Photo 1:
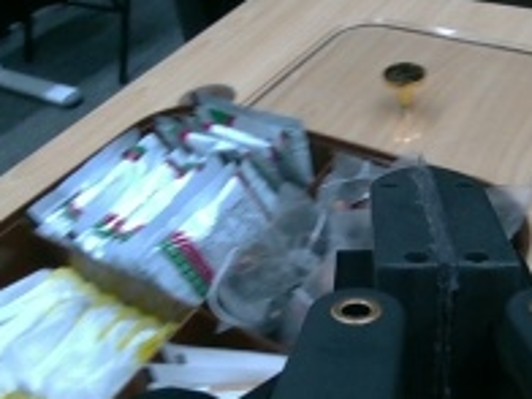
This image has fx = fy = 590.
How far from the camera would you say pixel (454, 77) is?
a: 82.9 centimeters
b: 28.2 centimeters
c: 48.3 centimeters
c
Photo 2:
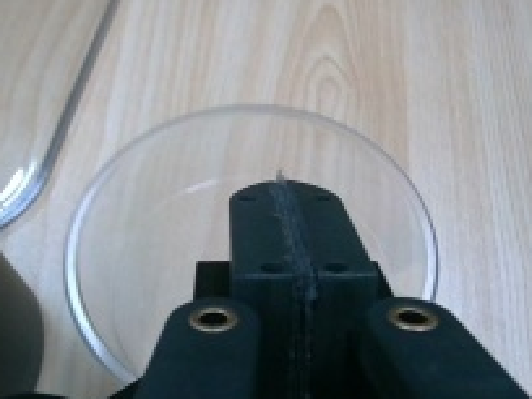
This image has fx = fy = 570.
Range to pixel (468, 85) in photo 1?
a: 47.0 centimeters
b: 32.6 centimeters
a
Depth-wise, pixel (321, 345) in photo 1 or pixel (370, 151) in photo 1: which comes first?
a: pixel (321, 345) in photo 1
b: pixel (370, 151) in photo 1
a
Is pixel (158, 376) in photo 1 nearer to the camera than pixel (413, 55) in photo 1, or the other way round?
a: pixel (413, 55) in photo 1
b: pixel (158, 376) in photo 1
b
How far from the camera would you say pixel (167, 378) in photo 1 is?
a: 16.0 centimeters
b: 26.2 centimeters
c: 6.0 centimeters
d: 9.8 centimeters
b
